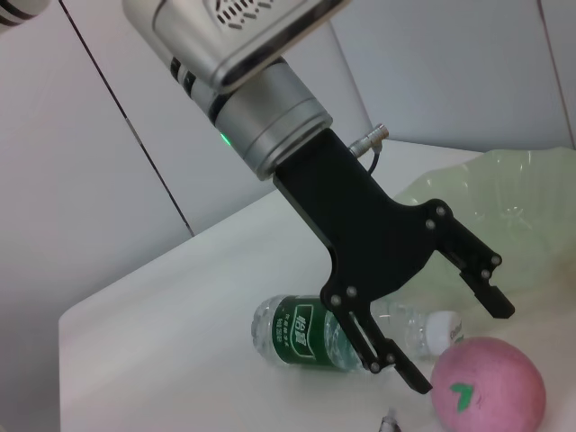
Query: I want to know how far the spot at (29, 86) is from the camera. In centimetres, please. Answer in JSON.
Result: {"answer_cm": 78.0}
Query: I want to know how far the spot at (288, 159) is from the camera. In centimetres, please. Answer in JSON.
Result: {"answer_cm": 30.1}
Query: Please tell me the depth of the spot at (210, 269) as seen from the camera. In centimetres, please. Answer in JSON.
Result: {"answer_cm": 75.5}
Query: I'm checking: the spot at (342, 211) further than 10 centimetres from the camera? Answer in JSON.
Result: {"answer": true}
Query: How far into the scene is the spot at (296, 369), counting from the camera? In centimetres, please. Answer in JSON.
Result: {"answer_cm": 48.4}
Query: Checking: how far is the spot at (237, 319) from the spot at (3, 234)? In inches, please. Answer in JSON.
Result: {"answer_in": 16.8}
